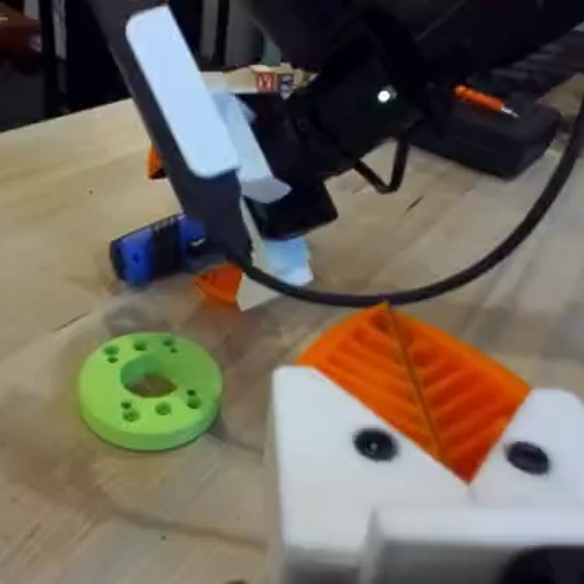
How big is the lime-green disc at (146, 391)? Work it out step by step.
Physical span ~ 8.7 cm
Endpoints: (77, 391), (221, 391)
Span in the image = 221 - 77 = 144 px
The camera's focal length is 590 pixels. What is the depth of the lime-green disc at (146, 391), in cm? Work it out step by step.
Distance = focal length * physical span / span in the image = 590 * 8.7 / 144 = 35.6 cm
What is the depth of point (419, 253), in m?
0.573
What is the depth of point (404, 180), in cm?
71.0
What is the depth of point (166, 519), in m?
0.314
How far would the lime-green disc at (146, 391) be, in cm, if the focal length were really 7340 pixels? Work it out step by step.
Distance = focal length * physical span / span in the image = 7340 * 8.7 / 144 = 443.5 cm
